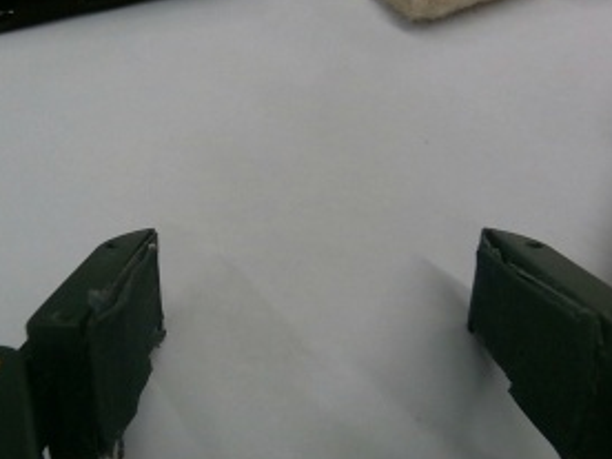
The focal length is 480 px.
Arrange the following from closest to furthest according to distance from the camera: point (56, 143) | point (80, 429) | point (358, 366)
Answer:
point (80, 429) < point (358, 366) < point (56, 143)

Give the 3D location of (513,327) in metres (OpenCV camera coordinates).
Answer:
(0.034, 0.016, 0.082)

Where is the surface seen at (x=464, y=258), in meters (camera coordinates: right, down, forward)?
(0.038, 0.007, 0.119)

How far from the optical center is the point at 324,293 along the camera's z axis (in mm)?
112

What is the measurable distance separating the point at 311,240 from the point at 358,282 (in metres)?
0.01

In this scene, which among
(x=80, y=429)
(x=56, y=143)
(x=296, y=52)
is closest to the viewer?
(x=80, y=429)

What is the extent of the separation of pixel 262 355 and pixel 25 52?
123 mm

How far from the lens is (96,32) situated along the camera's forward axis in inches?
6.01

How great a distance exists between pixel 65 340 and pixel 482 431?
82 mm

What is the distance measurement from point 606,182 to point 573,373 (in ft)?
0.27

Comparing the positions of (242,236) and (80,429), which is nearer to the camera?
(80,429)

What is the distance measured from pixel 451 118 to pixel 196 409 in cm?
10.4

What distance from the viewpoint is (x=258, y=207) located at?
0.12 metres

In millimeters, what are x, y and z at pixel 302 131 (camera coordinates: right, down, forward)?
(-1, -27, 136)

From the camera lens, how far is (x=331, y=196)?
0.412ft

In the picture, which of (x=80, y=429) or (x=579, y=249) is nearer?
(x=80, y=429)

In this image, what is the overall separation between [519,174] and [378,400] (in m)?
0.07

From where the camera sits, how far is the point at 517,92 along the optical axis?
5.83 inches

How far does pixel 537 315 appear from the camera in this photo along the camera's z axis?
7.7 centimetres

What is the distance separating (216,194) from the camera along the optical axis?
12.4 cm

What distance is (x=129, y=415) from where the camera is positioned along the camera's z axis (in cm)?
7.1

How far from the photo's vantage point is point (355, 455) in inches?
3.75

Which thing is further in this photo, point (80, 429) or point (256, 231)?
point (256, 231)
